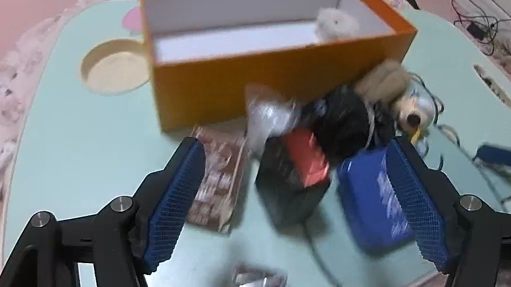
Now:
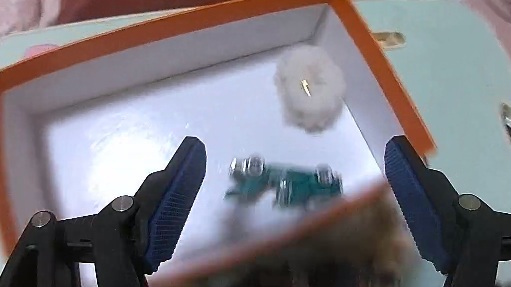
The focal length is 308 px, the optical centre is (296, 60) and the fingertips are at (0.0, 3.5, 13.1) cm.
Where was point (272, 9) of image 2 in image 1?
out of view
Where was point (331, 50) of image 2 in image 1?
[350, 11]
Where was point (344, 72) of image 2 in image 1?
[358, 20]
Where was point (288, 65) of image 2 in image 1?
[320, 19]
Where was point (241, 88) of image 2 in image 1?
[289, 33]
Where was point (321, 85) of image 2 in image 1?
[343, 26]
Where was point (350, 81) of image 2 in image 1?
[360, 26]
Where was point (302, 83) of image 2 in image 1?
[332, 20]
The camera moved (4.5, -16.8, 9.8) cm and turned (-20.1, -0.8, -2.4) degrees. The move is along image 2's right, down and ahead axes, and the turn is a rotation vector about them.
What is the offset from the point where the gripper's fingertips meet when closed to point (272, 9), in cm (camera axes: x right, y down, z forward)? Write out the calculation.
In image 1: out of view, so can't triangulate
Depth by eye ≈ 19.3 cm
Right of the camera = (x - centre x) · depth / focal length = (272 - 296) · 19.3 / 308 = -1.5 cm
Down from the camera = (y - centre y) · depth / focal length = (9 - 60) · 19.3 / 308 = -3.2 cm
Offset = (right, down, depth) - fingertips = (-1.5, -3.2, 19.3) - (0.0, 3.5, 13.1) = (-1.5, -6.7, 6.2) cm
Would closing now pinch that exact spot? no
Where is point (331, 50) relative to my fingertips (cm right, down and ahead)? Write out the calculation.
In image 1: (350, 11)
Lens distortion: small
Corrected for the turn = (350, 11) rotated by (20.1, 0.8, 2.4) degrees = (367, -109)
Parallax in y = -109 - 50 = -159 px
Pixels from centre = -109 - 60 = -169 px
Depth = (focal length · move down - pixels from centre · move ahead) / parallax = (308 · (-16.8) - (-169) · 9.8) / (-159) = (-5174.4 - (-1656.2)) / (-159) = -3518.2 / (-159) = 22.1 cm
Right of the camera = (x - centre x) · depth / focal length = (331 - 296) · 22.1 / 308 = 2.5 cm
Down from the camera = (y - centre y) · depth / focal length = (50 - 60) · 22.1 / 308 = -0.7 cm
Offset = (right, down, depth) - fingertips = (2.5, -0.7, 22.1) - (0.0, 3.5, 13.1) = (2.5, -4.2, 9.0) cm
Would closing now pinch that exact spot? no
